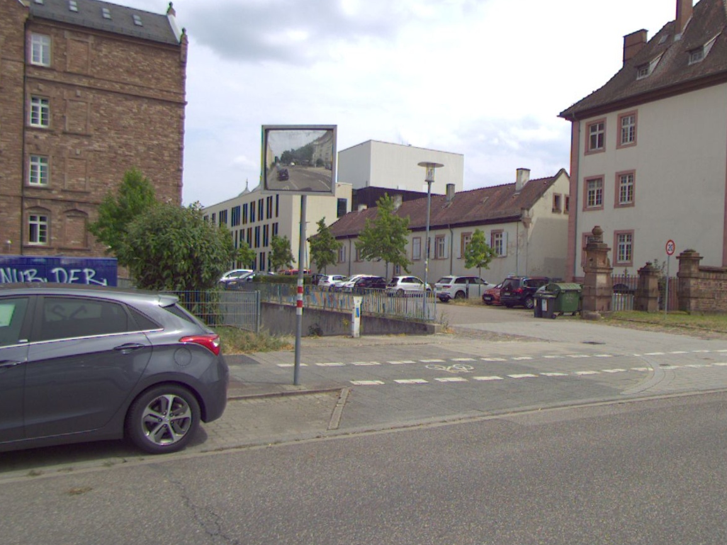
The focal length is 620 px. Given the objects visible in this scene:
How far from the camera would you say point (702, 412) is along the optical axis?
735 centimetres

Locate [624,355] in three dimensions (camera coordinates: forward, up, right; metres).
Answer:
(12.39, -1.64, 5.35)

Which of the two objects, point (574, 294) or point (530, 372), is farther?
point (574, 294)

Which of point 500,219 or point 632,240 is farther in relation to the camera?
point 500,219

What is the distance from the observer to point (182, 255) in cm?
1313

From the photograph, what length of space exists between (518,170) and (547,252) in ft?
22.4

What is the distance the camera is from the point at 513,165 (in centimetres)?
4679

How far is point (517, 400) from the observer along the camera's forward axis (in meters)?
7.84

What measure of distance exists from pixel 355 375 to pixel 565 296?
65.5 ft

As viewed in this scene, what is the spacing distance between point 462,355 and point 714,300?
22.6 metres

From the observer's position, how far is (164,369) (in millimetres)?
5632

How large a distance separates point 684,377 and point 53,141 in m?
43.6

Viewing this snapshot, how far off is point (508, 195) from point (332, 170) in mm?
39711

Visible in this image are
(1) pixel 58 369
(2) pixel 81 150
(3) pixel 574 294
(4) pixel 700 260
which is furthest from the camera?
(2) pixel 81 150

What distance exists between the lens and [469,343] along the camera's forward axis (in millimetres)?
13841

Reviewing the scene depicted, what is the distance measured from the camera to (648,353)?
505 inches

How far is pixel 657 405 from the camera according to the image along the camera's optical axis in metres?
7.76

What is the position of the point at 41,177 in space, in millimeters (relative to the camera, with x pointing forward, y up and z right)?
(43028, 6168, -21638)

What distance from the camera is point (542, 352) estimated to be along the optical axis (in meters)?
12.5

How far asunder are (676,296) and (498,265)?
1720 centimetres

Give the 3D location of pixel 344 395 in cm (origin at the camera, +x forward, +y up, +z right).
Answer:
(795, -152, -24)

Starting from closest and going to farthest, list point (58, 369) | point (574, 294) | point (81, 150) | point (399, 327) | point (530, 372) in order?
point (58, 369)
point (530, 372)
point (399, 327)
point (574, 294)
point (81, 150)

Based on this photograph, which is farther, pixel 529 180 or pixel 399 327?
pixel 529 180
